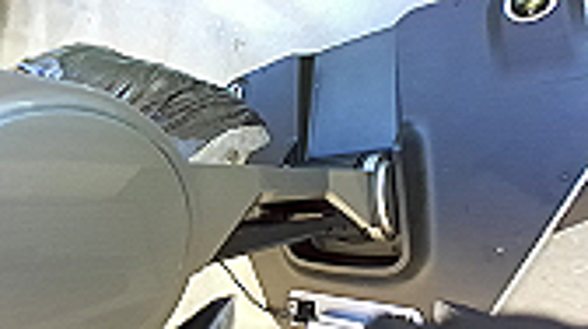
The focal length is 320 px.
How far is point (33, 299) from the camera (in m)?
0.121
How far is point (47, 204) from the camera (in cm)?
12.5
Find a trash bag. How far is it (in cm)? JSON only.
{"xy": [211, 127], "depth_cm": 37.1}
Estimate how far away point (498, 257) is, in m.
0.386
